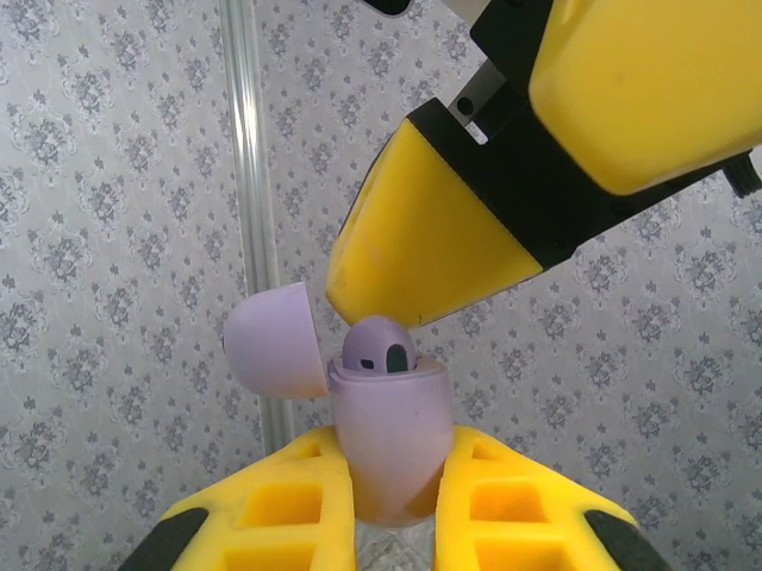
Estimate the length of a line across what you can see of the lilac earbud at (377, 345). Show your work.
Real span: about 1.2 cm
Edges: (343, 345), (412, 345)
Apparent span = 412 - 343 = 69 px
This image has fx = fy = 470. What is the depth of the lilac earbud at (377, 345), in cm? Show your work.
Distance from the camera = focal length * real span / apparent span = 470 * 1.2 / 69 = 8.2 cm
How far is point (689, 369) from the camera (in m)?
0.579
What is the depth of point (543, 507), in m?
0.063
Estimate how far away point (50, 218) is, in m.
0.512
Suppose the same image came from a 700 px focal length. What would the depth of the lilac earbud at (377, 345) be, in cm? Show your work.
Distance from the camera = focal length * real span / apparent span = 700 * 1.2 / 69 = 12.2 cm
